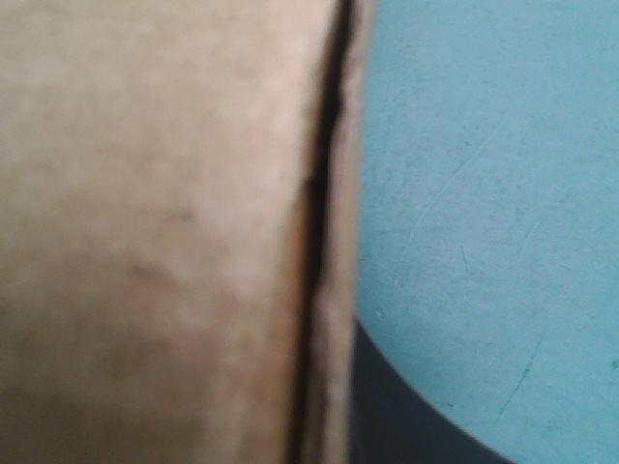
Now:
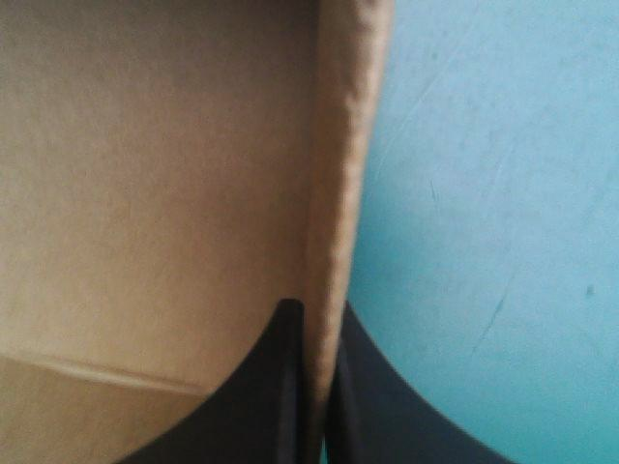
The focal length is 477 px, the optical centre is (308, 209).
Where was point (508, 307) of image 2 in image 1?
[534, 374]
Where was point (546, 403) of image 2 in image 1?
out of view
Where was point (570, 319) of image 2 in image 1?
[595, 393]
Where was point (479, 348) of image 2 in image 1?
[506, 414]
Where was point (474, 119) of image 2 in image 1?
[503, 197]
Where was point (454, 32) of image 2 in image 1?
[486, 127]
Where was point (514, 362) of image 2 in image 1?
[540, 433]
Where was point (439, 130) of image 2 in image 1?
[472, 203]
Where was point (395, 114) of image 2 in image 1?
[434, 186]
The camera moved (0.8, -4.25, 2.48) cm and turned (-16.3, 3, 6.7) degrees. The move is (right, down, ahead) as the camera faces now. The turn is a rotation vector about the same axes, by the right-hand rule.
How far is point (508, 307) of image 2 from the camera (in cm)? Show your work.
In image 1: (534, 374)
Lens distortion: small
With the camera's turn undone = (534, 374) rotated by (16.3, -3, -6.7) degrees = (503, 207)
Shift in y = 207 - 307 = -100 px
Pixels from centre = 207 - 209 = -2 px
Depth = (focal length · move down - pixels from centre · move ahead) / shift = (477 · (-4.25) - (-2) · 2.48) / (-100) = (-2027.25 - (-4.96)) / (-100) = -2022.29 / (-100) = 20.2 cm
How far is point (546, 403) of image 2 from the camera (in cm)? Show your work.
In image 1: out of view, so can't triangulate
Depth ≈ 20.4 cm
